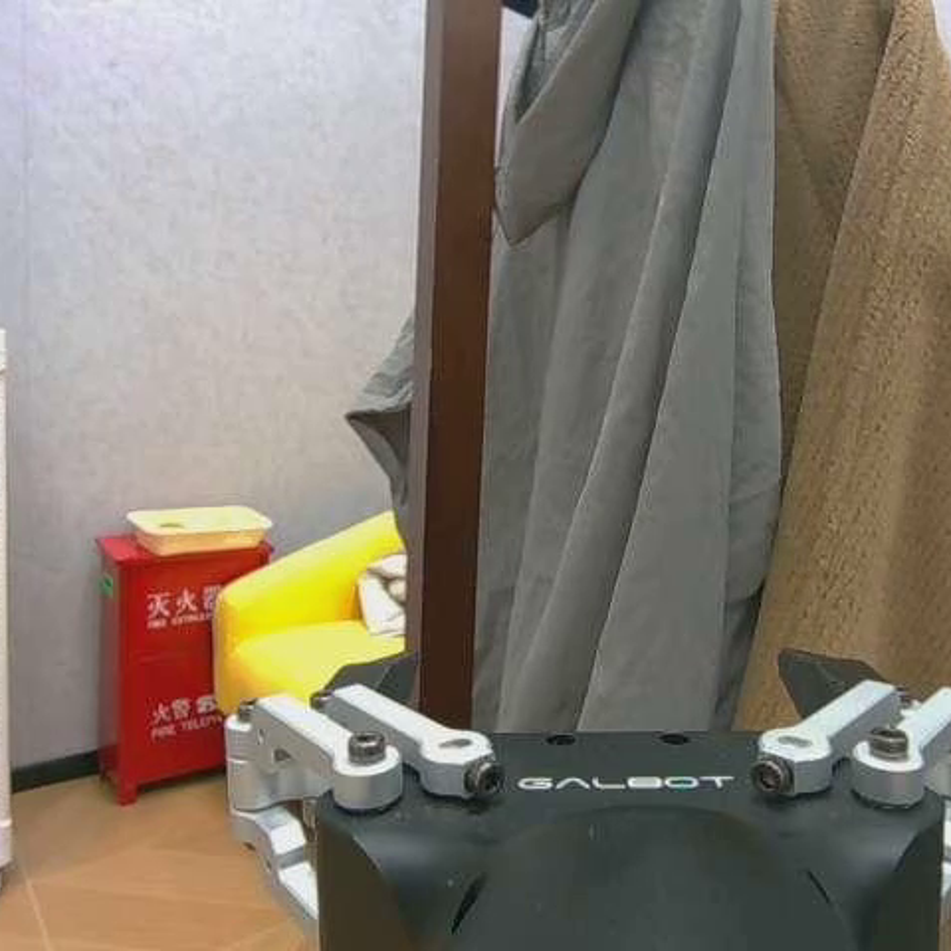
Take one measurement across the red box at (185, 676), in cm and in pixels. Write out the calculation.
Actual size ≈ 48.7 cm
Opposite edges: (185, 555), (185, 773)
Size in the image = 773 − 555 = 218 px
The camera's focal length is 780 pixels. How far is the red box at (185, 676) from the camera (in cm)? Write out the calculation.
Distance = focal length × actual size ÷ size in the image = 780 × 48.7 ÷ 218 = 174.2 cm
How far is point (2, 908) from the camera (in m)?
1.283
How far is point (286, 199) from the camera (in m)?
2.065
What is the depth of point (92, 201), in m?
1.773
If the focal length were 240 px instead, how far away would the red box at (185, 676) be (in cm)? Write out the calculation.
Distance = focal length × actual size ÷ size in the image = 240 × 48.7 ÷ 218 = 53.6 cm
